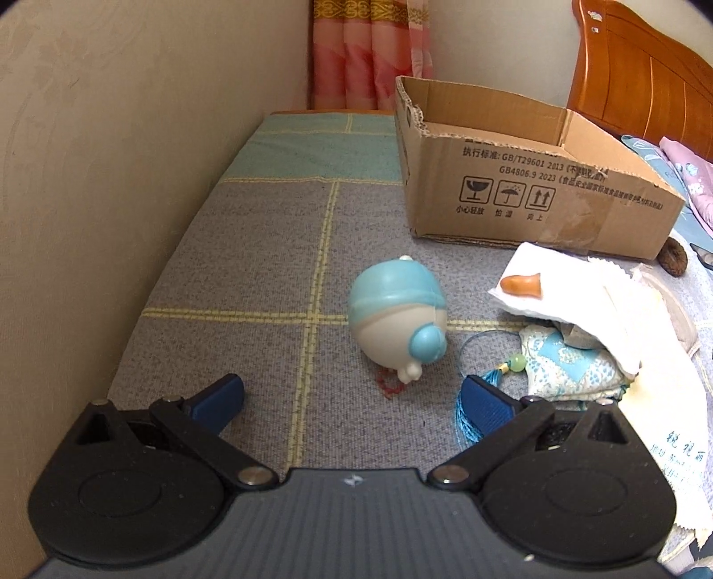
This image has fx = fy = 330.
- Distance of point 164,205 relative to point 259,451 (inches)? Round it.
= 8
- Distance of point 68,255 relative to point 442,391 (inches)? Round it.
= 8
- Distance of point 441,117 relative to point 183,228 (inches)? Round it.
= 13
- Estimate how far from the lens point 441,117 is. [inches] Round it.
= 14
- which is nearer, point 292,146 or point 183,228
= point 183,228
